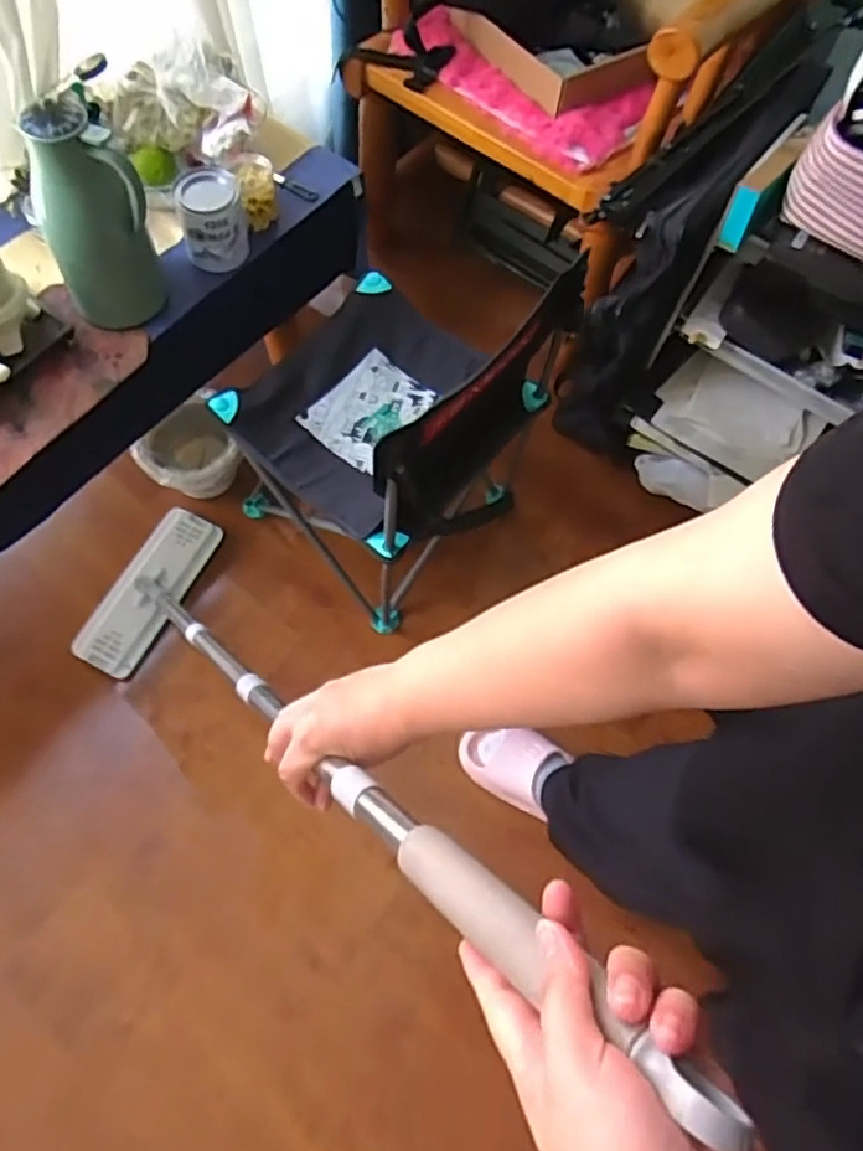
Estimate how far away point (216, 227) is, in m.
1.14
